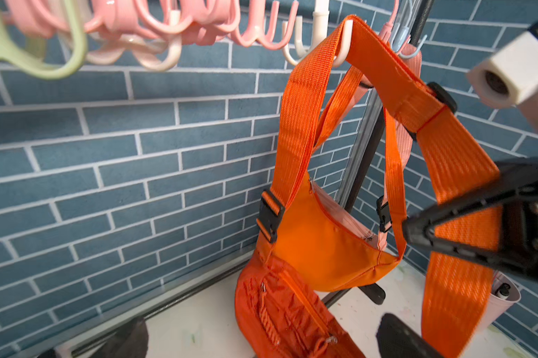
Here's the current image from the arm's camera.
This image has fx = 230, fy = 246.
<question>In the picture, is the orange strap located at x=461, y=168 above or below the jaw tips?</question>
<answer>above</answer>
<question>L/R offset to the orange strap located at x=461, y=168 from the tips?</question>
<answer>right 14.4 centimetres</answer>
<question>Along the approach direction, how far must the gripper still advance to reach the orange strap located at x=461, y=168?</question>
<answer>9.4 centimetres</answer>
